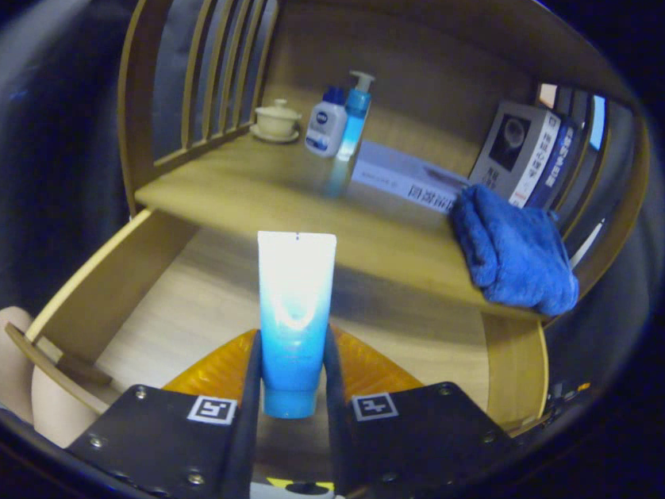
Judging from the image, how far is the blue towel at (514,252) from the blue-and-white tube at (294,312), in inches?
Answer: The distance separating the blue towel at (514,252) and the blue-and-white tube at (294,312) is roughly 8.7 in.
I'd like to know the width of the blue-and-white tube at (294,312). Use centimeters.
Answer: For the blue-and-white tube at (294,312), the width is 3.3 cm.
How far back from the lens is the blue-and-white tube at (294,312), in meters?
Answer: The camera sees the blue-and-white tube at (294,312) at a depth of 0.118 m.
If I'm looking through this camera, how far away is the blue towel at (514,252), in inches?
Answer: The range from the camera to the blue towel at (514,252) is 7.2 in.
